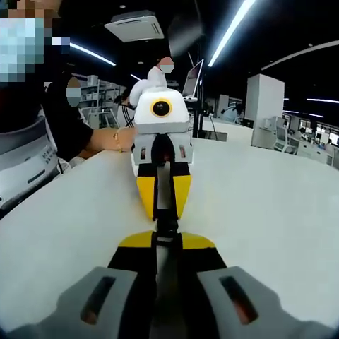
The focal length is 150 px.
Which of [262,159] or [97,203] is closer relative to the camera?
[97,203]

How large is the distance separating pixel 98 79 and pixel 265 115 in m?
5.883

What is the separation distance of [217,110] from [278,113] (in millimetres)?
2237

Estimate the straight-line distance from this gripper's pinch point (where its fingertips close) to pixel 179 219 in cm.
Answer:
2.1

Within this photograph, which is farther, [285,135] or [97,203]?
[285,135]

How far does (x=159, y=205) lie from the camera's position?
177mm

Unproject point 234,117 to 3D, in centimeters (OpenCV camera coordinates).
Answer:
(197.7, -157.0, 401.6)

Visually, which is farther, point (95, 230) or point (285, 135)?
point (285, 135)

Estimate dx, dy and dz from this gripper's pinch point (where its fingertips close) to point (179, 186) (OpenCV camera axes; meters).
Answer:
(-0.001, -0.036, 0.032)

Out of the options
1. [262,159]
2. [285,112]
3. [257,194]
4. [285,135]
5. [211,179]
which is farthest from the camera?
[285,112]

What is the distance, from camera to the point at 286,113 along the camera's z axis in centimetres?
401.2

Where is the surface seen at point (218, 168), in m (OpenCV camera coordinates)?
(0.103, -0.002, 0.301)

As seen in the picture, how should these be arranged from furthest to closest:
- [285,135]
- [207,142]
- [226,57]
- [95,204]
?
[226,57] > [285,135] > [207,142] > [95,204]

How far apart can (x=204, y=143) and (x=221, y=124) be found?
1602 mm

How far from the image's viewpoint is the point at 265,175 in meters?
0.287

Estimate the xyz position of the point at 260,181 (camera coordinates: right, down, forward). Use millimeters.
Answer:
(179, 25, 255)

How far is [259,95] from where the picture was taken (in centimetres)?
358.7

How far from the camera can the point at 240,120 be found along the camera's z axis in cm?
419.5

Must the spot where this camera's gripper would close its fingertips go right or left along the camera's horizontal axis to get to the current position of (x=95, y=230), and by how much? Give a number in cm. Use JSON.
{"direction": "left", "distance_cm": 8.3}

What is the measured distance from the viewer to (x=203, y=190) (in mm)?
214

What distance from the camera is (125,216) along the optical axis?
14.9cm

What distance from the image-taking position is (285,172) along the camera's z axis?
1.043ft

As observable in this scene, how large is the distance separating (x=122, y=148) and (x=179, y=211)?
25.3 cm

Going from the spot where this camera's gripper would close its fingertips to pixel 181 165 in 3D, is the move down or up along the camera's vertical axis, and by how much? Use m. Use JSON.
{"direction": "up", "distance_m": 0.059}

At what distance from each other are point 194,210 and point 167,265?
0.080 meters

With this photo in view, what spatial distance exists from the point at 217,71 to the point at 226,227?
587.6 cm

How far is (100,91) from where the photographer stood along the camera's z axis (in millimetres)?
4501
